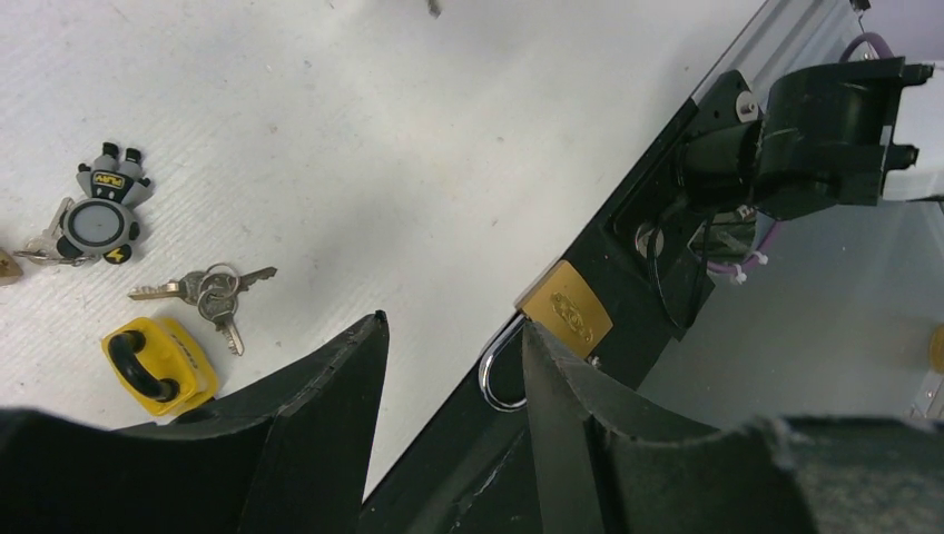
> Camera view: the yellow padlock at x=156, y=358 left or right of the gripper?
Left
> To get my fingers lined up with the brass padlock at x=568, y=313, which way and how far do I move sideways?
Right 2.9 inches
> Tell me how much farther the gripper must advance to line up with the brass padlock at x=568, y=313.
Approx. 4.5 inches
